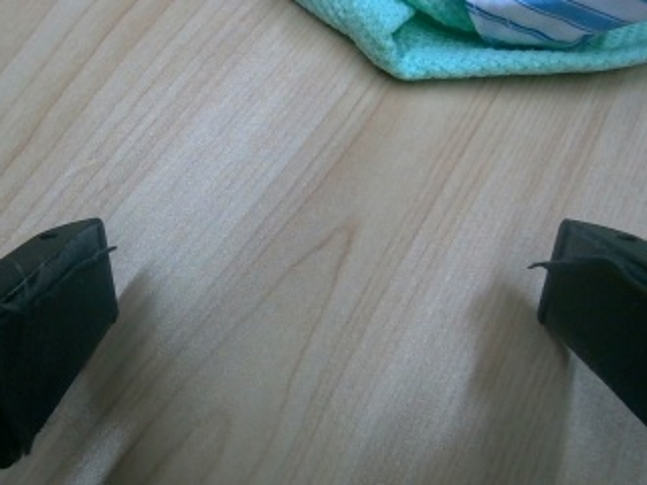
distance from camera to the spot at (126, 334) in centimetres?
Answer:
9.1 cm
the depth at the spot at (389, 98) in centimetres?
Answer:
12.1 cm
ok so the spot at (447, 81) and the spot at (312, 346), which one is further away from the camera in this shot
Answer:
the spot at (447, 81)
Depth estimate for the spot at (326, 324), please. Answer in centimetres.
Answer:
9.5 cm
